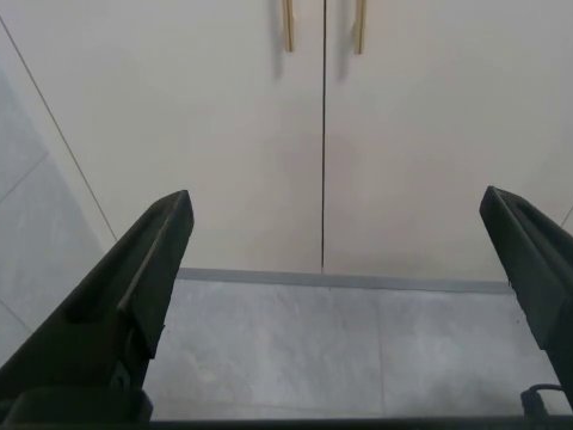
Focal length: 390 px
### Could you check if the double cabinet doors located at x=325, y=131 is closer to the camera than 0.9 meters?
yes

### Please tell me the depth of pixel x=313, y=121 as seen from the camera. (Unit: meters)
Estimated at 0.514 meters.

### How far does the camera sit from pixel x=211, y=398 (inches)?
About 28.0 inches.

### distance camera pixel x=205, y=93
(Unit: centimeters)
About 50.8 centimeters.

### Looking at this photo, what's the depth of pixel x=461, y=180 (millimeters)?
Somewhere near 552 millimeters.

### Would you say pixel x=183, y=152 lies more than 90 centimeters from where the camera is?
no

